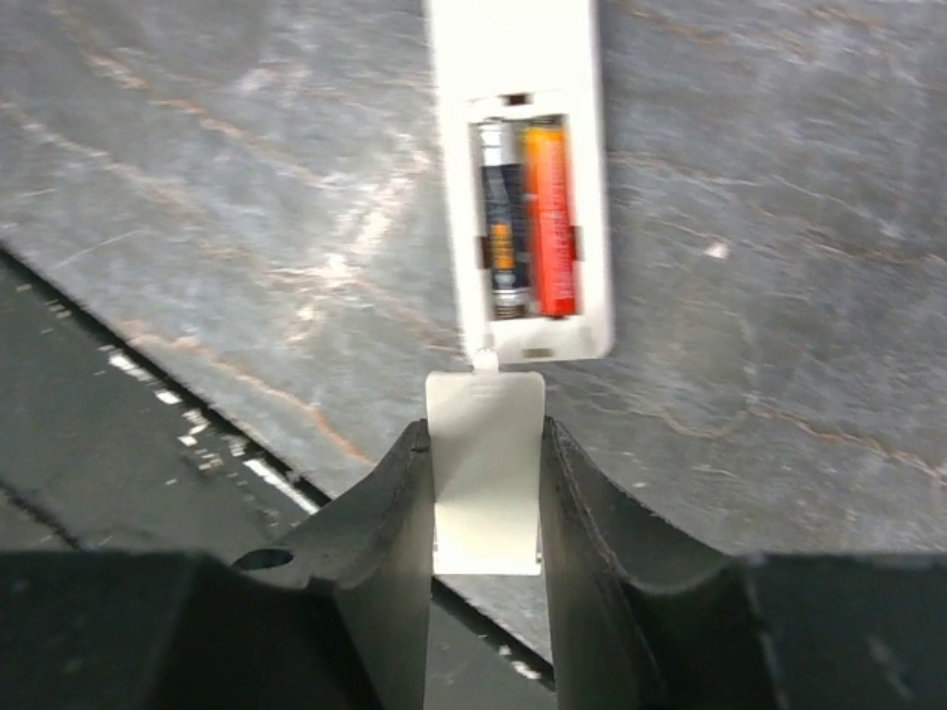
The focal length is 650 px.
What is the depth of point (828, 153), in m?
0.154
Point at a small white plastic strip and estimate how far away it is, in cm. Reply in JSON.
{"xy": [486, 404], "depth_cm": 13.3}
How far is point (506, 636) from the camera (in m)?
0.198
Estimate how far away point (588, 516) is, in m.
0.089
